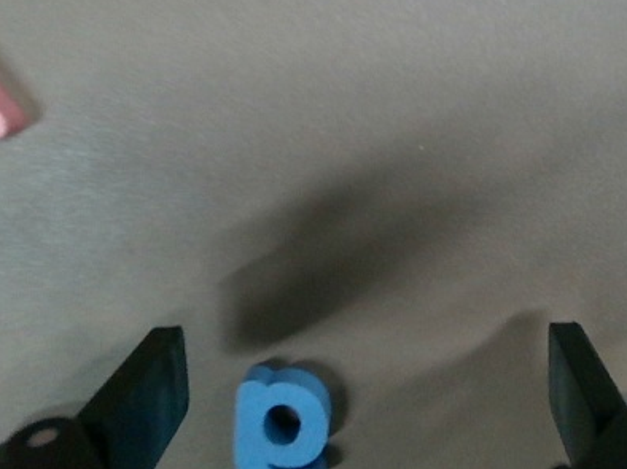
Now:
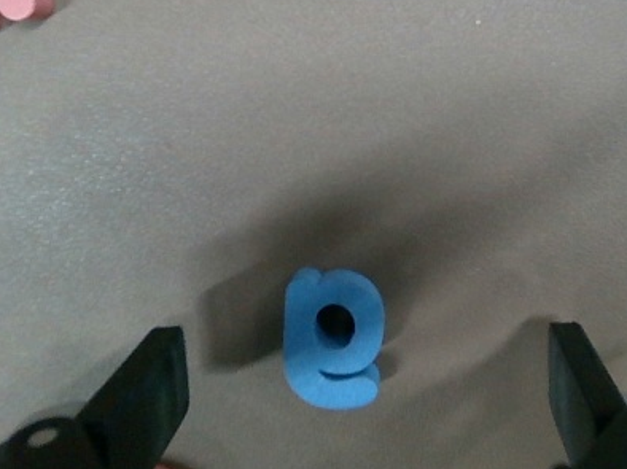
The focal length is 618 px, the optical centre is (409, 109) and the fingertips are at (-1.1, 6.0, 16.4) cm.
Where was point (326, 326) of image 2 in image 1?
[275, 422]
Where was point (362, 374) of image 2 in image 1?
[308, 467]
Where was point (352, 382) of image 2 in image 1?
out of view
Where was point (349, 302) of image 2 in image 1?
[296, 402]
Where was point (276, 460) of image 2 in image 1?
out of view
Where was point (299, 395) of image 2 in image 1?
out of view
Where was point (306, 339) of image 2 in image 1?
[254, 437]
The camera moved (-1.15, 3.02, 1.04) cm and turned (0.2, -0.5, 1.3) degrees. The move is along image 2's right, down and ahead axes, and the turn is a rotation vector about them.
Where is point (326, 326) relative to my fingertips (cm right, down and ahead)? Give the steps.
Same point in image 1: (275, 422)
Lens distortion: small
Without the rotation = (275, 422) rotated by (-0.2, 0.5, -1.3) degrees = (288, 427)
Parallax in y = 427 - 326 = 101 px
Pixels from centre = 427 - 109 = 318 px
Depth = (focal length × move down - pixels from centre × move ahead) / parallax = (618 × 3.02 - 318 × 1.04) / 101 = (1866.36 - 330.72) / 101 = 1535.64 / 101 = 15.2 cm
Right of the camera = (x - centre x) × depth / focal length = (326 - 409) × 15.2 / 618 = -2.0 cm
Down from the camera = (y - centre y) × depth / focal length = (326 - 109) × 15.2 / 618 = 5.3 cm
Offset = (right, down, depth) - fingertips = (-2.0, 5.3, 15.2) - (-1.1, 6.0, 16.4) = (-0.9, -0.7, -1.2) cm
If I closed now, would that point be between the fingertips? yes
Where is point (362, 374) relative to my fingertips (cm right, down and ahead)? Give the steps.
Same point in image 1: (308, 467)
Lens distortion: small
Without the rotation = (308, 467) rotated by (-0.2, 0.5, -1.3) degrees = (322, 472)
Parallax in y = 472 - 374 = 98 px
Pixels from centre = 472 - 109 = 363 px
Depth = (focal length × move down - pixels from centre × move ahead) / parallax = (618 × 3.02 - 363 × 1.04) / 98 = (1866.36 - 377.52) / 98 = 1488.84 / 98 = 15.2 cm
Right of the camera = (x - centre x) × depth / focal length = (362 - 409) × 15.2 / 618 = -1.2 cm
Down from the camera = (y - centre y) × depth / focal length = (374 - 109) × 15.2 / 618 = 6.5 cm
Offset = (right, down, depth) - fingertips = (-1.2, 6.5, 15.2) - (-1.1, 6.0, 16.4) = (-0.1, 0.5, -1.2) cm
If I closed now, would that point be between the fingertips? yes
